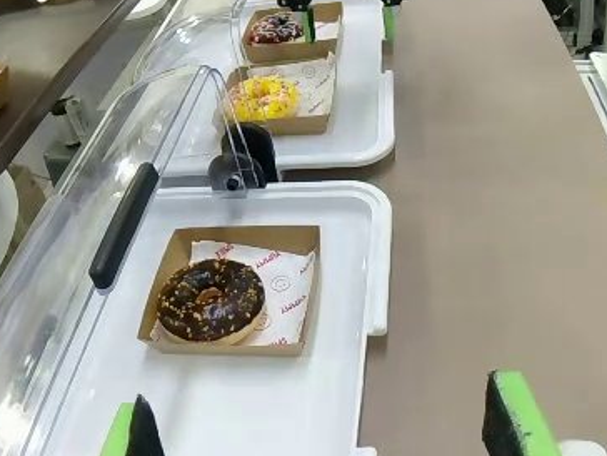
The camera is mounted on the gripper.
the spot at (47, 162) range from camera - 175.4 cm
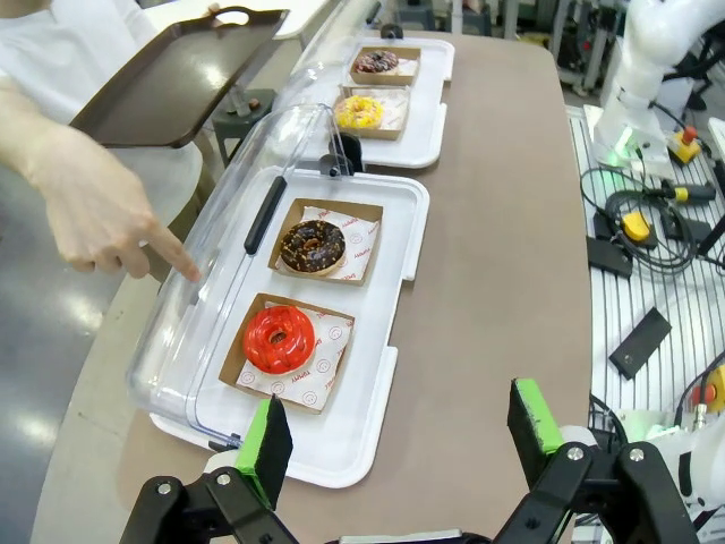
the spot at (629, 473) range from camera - 8.0 cm
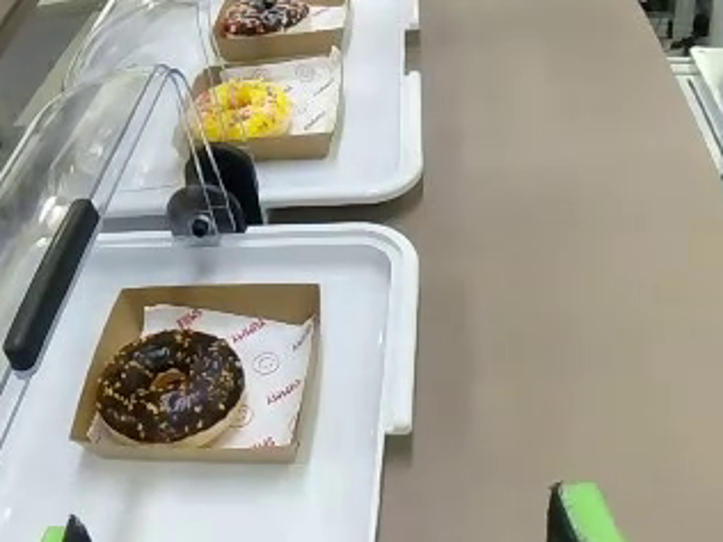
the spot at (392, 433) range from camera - 47.0 cm
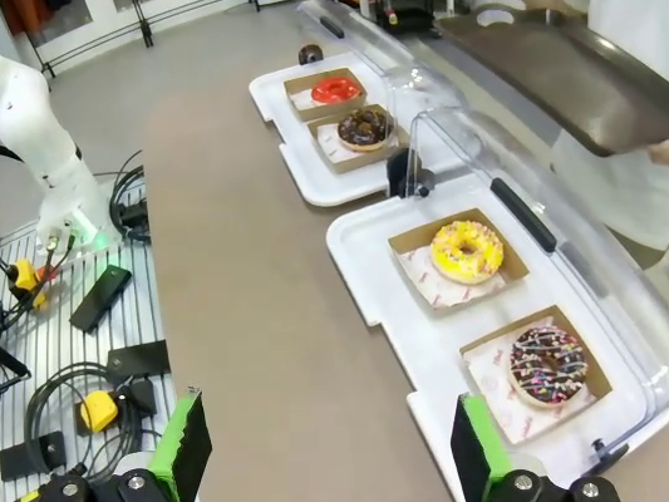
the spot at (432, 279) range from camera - 58.2 cm
